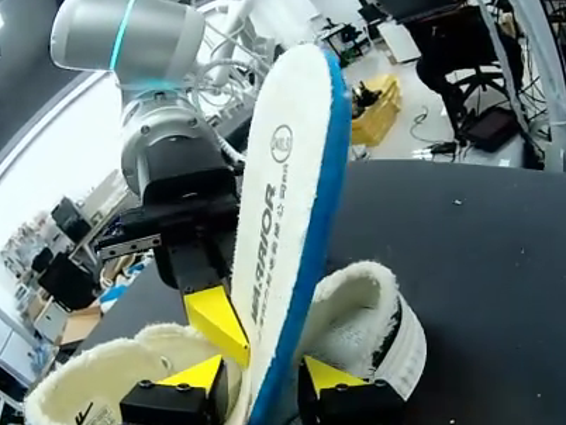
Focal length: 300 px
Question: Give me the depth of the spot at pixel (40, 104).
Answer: About 2963 mm from the camera.

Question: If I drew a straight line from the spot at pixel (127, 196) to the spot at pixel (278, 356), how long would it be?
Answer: 4480 mm

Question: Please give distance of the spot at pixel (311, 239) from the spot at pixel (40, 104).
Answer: Straight line: 4739 mm.

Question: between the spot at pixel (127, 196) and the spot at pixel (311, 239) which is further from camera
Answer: The spot at pixel (127, 196) is the more distant one.

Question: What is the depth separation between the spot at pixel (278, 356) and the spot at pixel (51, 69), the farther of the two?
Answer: Roughly 2848 mm farther from the camera.

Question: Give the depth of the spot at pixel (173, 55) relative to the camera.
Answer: I'd say 250 mm.

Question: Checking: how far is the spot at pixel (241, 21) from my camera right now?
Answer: Depth: 1183 mm.

